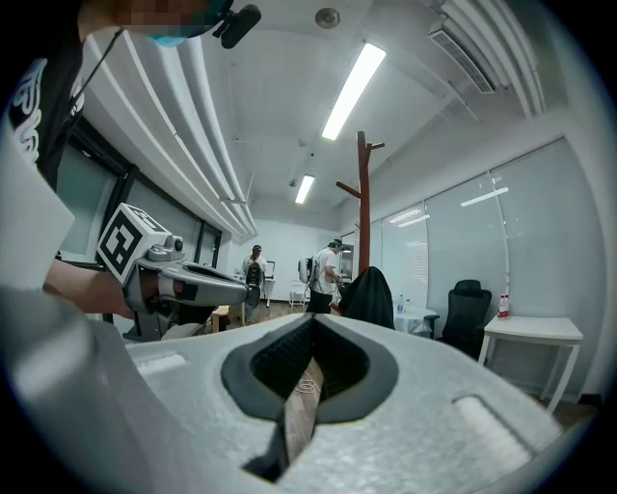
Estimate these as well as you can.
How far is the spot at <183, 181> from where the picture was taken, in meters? The camera is 1.27 m from the spot at <183, 181>.
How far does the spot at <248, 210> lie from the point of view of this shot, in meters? 2.47 m from the camera.
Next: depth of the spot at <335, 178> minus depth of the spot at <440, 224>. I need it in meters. It's 1.68 m farther away.
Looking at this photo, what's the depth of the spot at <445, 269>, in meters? About 1.57 m from the camera.
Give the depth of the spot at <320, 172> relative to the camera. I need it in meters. I'd say 3.24 m.
